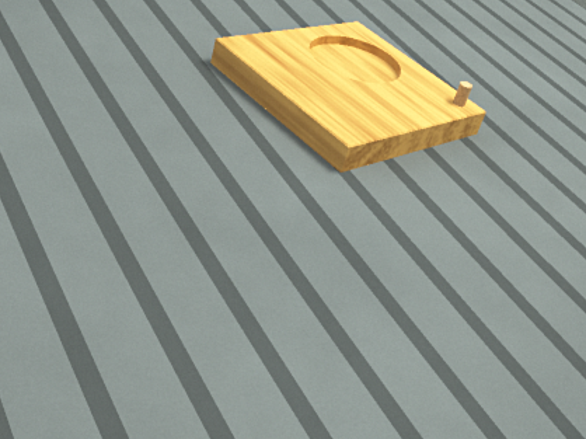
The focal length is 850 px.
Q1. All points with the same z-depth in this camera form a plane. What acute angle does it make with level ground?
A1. About 55°

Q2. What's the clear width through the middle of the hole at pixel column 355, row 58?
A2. About 0.037 metres

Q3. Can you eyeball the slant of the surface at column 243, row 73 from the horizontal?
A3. About 89°

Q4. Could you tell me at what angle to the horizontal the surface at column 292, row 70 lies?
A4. About 0°

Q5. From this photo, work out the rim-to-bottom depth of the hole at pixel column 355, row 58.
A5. About 0.004 metres

